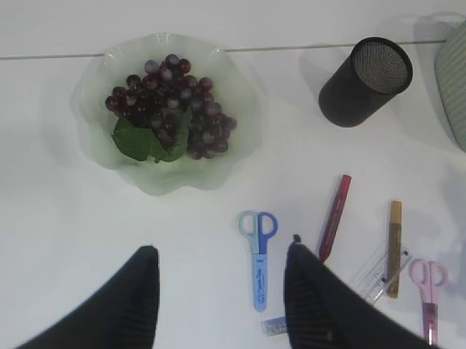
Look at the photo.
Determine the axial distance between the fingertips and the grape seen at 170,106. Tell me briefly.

Roughly 38.8 cm.

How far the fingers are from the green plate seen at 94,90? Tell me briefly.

Estimated at 40.3 cm.

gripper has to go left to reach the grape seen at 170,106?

yes

